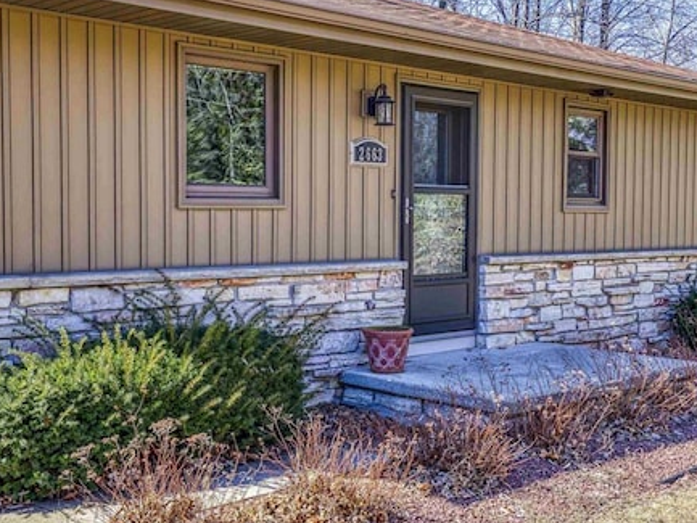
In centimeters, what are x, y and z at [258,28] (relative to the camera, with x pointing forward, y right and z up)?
(570, -55, 143)

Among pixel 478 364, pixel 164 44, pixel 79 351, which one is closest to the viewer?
pixel 79 351

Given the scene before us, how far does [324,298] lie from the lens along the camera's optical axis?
6639 mm

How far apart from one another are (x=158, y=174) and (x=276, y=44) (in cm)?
123

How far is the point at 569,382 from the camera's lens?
620 centimetres

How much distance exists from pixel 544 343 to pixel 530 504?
370cm

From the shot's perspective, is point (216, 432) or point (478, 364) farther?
point (478, 364)

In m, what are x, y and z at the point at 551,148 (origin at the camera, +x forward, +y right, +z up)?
(8.31, 1.83, 1.02)

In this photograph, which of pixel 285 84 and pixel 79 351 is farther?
pixel 285 84

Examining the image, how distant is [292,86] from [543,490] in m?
3.24

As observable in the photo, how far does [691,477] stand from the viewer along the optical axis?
5078 mm

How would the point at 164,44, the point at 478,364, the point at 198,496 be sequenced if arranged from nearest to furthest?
the point at 198,496 < the point at 164,44 < the point at 478,364

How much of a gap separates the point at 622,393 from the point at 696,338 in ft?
10.8

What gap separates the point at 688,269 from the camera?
382 inches

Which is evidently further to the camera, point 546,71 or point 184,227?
point 546,71

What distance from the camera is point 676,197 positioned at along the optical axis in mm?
9609

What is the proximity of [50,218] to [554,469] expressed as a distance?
126 inches

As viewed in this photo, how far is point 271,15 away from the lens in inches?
218

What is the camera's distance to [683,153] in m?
9.63

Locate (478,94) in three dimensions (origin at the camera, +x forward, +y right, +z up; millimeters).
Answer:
(7645, 1079, 1385)

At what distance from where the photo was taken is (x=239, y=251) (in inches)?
246

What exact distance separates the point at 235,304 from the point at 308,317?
60 centimetres

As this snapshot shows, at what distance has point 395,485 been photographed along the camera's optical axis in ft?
14.9
